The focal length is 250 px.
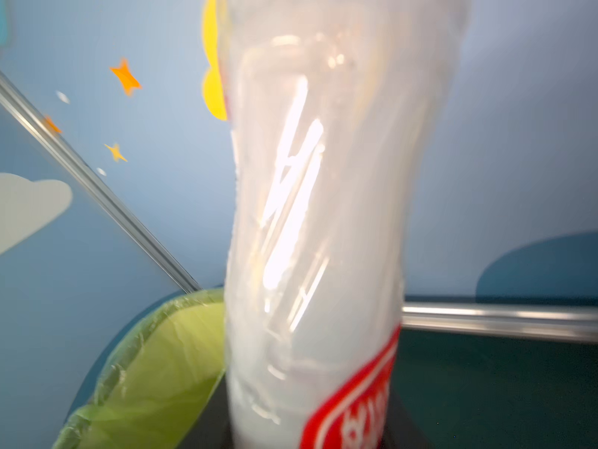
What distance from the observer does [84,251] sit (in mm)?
615

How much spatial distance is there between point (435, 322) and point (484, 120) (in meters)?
0.316

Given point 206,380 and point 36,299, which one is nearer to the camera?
point 206,380

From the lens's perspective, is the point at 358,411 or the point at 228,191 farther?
the point at 228,191

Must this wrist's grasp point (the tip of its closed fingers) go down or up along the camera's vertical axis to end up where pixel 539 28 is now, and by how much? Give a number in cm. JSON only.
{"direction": "up", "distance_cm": 20.0}

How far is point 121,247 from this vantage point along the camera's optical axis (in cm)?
68.1

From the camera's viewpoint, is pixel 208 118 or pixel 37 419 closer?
pixel 208 118

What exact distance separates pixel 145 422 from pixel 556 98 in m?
0.627

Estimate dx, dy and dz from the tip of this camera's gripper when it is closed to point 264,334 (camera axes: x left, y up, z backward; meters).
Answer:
(0.007, 0.014, 0.020)

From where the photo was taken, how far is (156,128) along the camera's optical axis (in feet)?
1.472

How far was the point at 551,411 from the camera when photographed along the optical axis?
0.370 meters

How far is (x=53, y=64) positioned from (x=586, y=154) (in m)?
0.793

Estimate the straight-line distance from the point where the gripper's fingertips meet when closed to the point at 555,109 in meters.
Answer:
0.326

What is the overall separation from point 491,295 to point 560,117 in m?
0.290

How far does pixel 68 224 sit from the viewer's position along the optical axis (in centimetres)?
59.3

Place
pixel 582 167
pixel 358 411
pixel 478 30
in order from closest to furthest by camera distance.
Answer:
pixel 358 411, pixel 478 30, pixel 582 167

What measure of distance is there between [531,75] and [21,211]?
0.877 m

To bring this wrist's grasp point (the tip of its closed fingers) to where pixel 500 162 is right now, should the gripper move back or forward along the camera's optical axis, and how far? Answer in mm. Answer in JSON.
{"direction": "forward", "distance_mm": 195}

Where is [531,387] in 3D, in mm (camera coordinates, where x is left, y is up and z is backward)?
(-341, -223, -395)

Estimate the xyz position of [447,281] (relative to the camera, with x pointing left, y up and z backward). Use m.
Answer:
(-0.257, -0.090, -0.450)

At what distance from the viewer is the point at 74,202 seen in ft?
1.987

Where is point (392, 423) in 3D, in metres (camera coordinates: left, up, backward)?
(-0.021, -0.043, -0.062)

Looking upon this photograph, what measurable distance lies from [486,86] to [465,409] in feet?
1.419

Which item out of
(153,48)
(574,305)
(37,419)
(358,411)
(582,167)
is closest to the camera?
(358,411)

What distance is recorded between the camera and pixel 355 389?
2.93 inches

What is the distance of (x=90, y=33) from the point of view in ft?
1.187

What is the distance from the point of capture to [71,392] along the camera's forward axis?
22.73 inches
